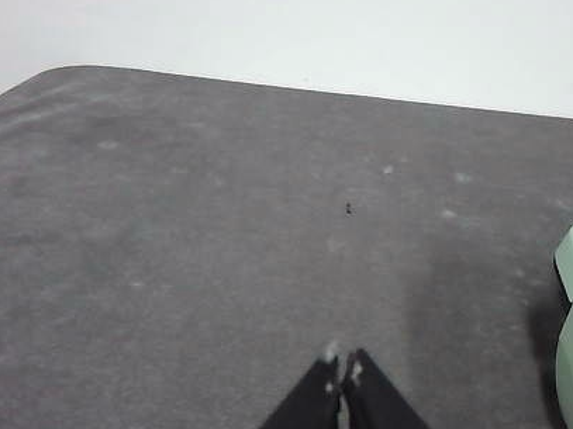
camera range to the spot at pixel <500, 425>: 29.0 cm
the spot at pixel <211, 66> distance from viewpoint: 72.1 cm
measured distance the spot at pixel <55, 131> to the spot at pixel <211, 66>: 21.0 cm
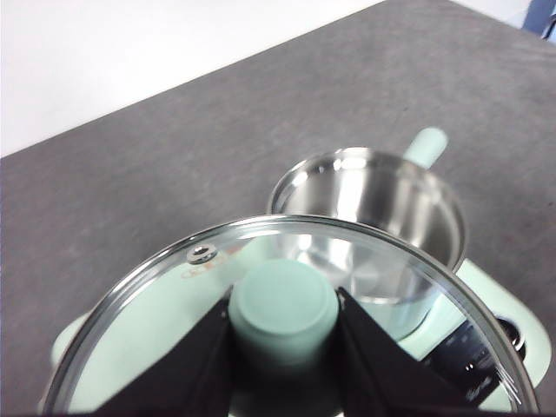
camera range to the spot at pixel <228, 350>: 9.8 cm
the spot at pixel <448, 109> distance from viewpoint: 62.6 cm
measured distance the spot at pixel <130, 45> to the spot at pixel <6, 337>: 41.9 cm
